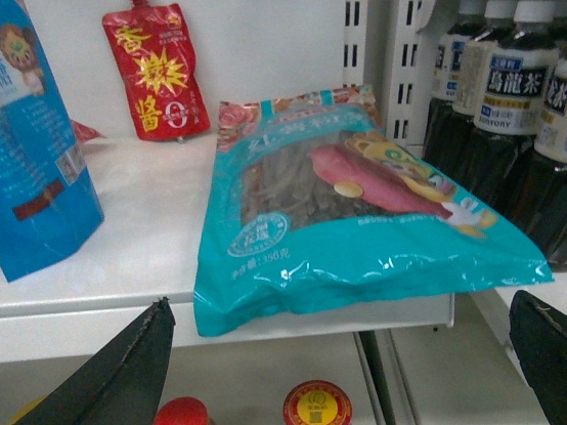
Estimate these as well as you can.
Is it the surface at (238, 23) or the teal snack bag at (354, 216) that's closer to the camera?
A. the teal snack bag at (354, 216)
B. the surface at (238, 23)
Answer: A
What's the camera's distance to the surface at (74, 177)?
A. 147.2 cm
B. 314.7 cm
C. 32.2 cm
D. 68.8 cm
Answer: C
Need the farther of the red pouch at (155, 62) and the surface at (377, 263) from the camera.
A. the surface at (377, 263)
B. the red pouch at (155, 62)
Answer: B
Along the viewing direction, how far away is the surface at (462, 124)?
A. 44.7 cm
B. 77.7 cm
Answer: A
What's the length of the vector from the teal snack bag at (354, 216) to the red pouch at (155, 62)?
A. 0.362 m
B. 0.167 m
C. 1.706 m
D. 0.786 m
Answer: A
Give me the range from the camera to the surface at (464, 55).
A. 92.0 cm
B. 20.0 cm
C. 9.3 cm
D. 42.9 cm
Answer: D
